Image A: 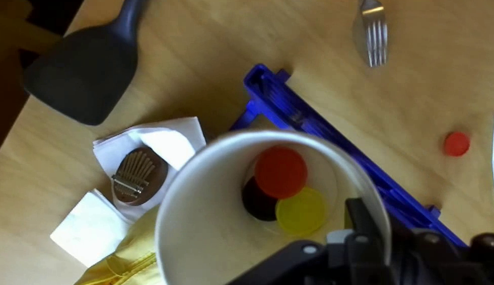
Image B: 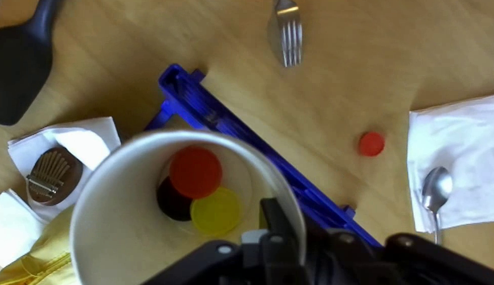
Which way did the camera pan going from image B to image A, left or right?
left
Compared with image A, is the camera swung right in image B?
yes
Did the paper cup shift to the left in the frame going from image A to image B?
yes
